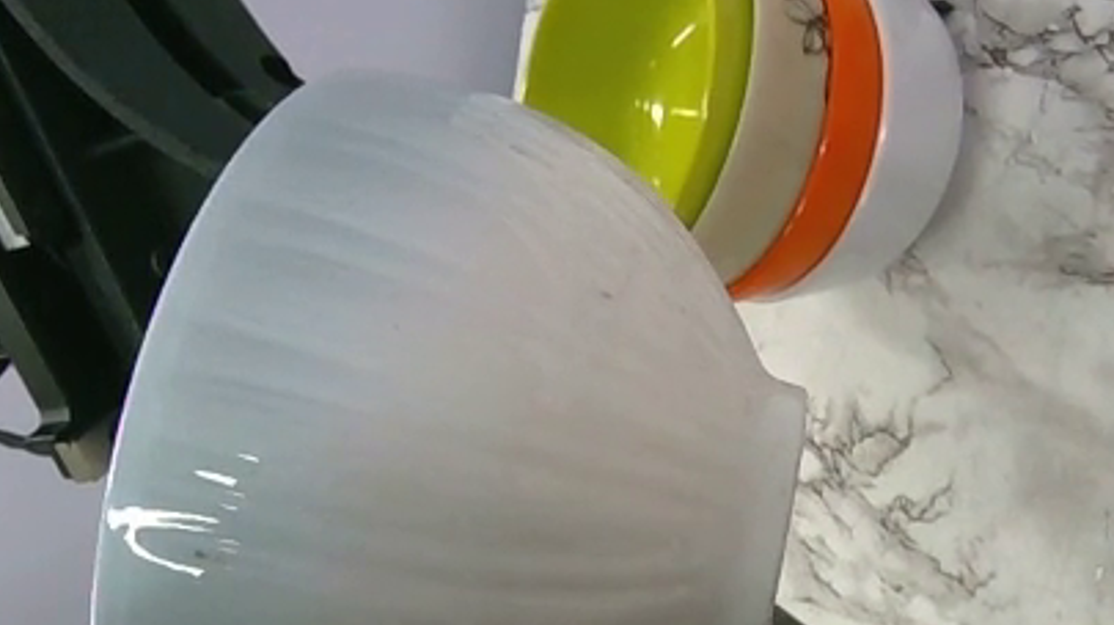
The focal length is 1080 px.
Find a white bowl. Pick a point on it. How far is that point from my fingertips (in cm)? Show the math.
Where the fingertips would meet: at (463, 612), depth: about 14.9 cm
White bowl: at (452, 483), depth: about 10.3 cm
Ahead = object depth - fingertip depth = 10.3 - 14.9 = -4.6 cm
Right of the fingertips: about 0.1 cm
Down from the fingertips: about -1.8 cm
Total distance = sqrt(ahead^2 + right^2 + down^2) = sqrt((-4.6)^2 + 0.1^2 + (-1.8)^2) = 4.9 cm
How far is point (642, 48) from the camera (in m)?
0.36
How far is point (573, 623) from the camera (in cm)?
10.8
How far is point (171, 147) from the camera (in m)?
0.19
